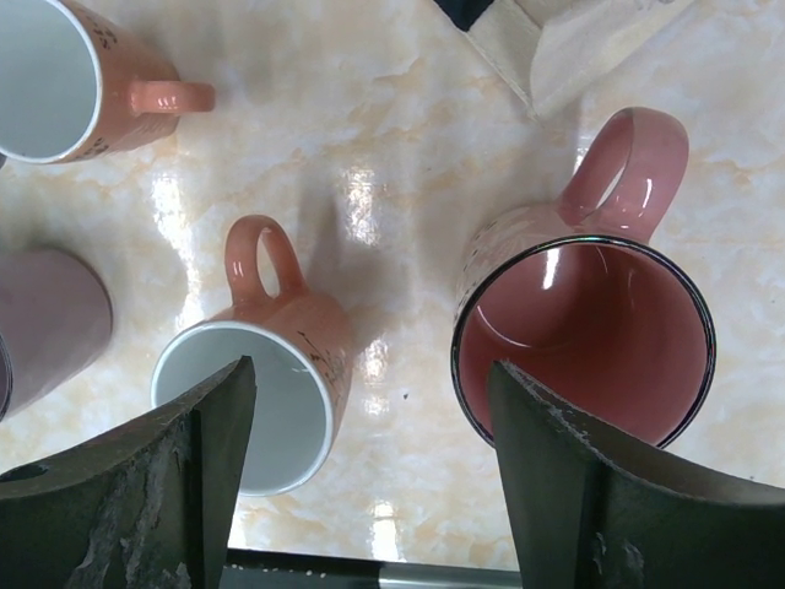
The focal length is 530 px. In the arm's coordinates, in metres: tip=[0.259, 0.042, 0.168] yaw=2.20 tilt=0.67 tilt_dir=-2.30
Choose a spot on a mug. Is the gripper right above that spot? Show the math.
Mug: at (288, 330)
Going straight down, the gripper lands at: (420, 275)
Error right in the image ~ -0.046 m
Error up in the image ~ -0.009 m
Image right, in the arm's axes = (cos(yaw), sin(yaw)) = (cos(2.20), sin(2.20)) = (-0.589, 0.808)
Image up, in the arm's axes = (-sin(yaw), cos(yaw)) = (-0.808, -0.589)
Move = error right * image right + error up * image up = -0.046 * (-0.589, 0.808) + (-0.009) * (-0.808, -0.589) = (0.034, -0.032) m
Target = tip + move = (0.259, 0.042) + (0.034, -0.032) = (0.293, 0.010) m
Distance to move = sqrt(0.034**2 + (-0.032)**2) = 0.047 m
Lined up (within 0.02 m)? 0.047 >= 0.02, so no
